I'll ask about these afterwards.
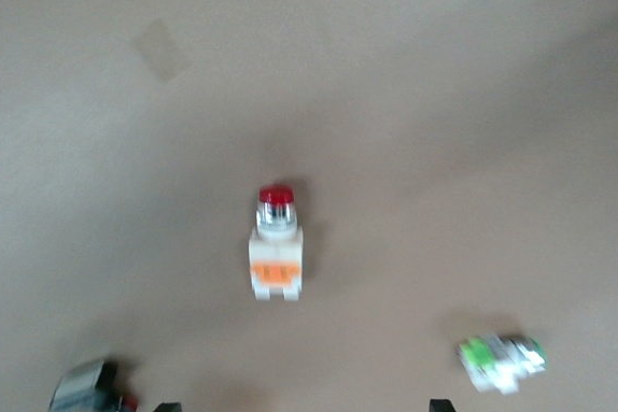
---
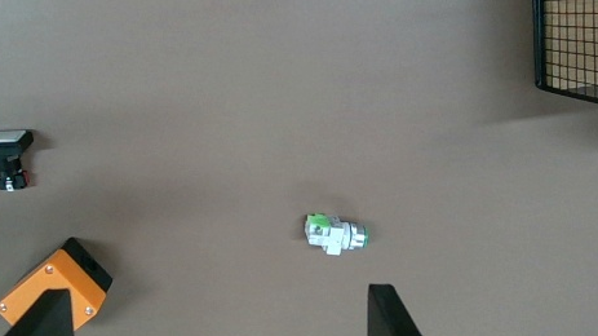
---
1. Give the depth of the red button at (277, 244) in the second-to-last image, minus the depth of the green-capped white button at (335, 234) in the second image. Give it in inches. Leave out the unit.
-9.0
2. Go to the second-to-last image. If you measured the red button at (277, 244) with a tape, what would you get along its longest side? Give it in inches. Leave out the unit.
3.1
